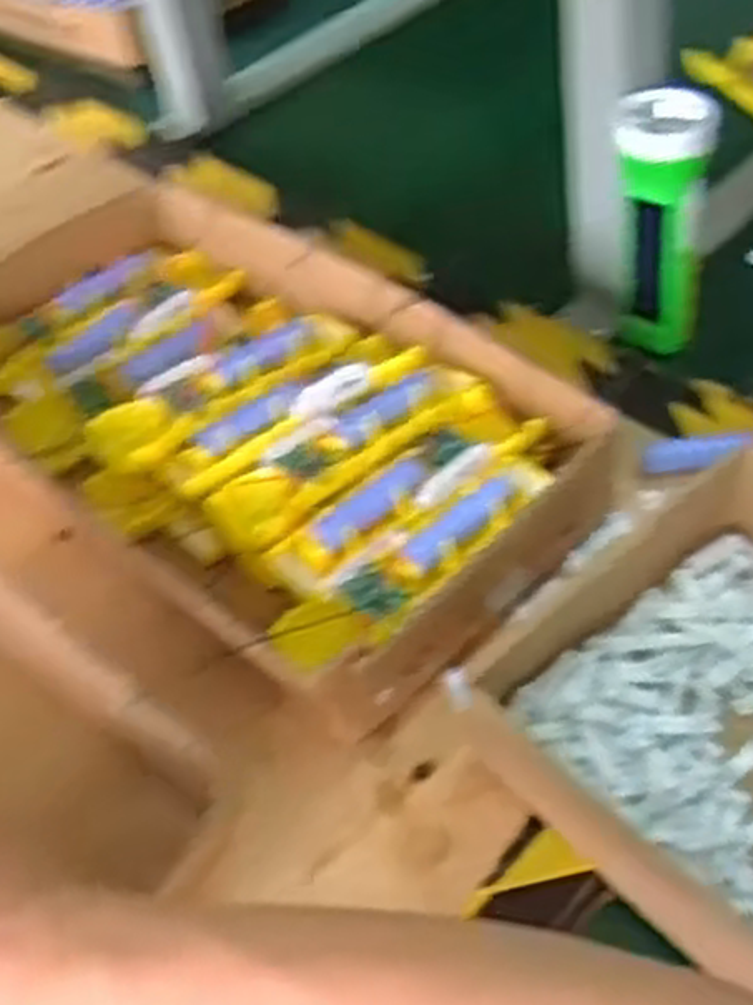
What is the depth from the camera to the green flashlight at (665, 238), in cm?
76.6
